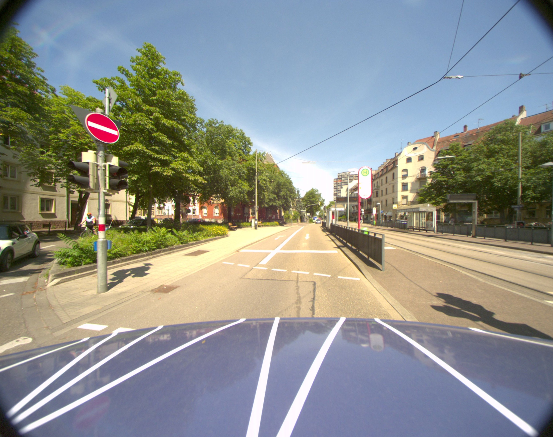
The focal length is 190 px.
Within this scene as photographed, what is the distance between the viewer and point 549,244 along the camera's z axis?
9.64m

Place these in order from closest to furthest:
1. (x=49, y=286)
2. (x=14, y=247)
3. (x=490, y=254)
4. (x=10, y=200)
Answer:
1. (x=49, y=286)
2. (x=14, y=247)
3. (x=490, y=254)
4. (x=10, y=200)

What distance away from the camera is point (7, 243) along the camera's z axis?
20.2ft

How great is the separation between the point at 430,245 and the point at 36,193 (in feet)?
121

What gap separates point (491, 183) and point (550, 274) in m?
22.6

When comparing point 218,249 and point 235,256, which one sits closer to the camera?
point 235,256

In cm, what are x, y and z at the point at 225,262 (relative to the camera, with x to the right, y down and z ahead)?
(-206, 168, 773)

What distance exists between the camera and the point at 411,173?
4819cm

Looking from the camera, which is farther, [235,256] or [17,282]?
[235,256]

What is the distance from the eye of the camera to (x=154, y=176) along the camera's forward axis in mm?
11558

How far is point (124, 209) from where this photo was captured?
30.7 metres

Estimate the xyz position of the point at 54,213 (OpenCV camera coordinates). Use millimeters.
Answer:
(-25077, -813, 21849)

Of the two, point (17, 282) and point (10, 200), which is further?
point (10, 200)

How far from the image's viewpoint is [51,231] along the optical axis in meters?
19.6

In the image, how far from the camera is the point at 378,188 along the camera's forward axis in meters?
63.8

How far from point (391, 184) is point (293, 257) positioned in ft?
186

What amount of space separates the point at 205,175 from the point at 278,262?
12.0 m

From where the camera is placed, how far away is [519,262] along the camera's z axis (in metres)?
8.57

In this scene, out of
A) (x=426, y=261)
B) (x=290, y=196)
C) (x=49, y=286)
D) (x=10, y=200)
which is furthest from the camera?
(x=290, y=196)

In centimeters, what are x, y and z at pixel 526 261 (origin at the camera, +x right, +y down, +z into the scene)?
(1091, 180, 851)

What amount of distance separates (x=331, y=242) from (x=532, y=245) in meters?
10.4

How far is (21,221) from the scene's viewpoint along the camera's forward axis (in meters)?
18.9

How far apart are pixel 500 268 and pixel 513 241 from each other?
6.84 m
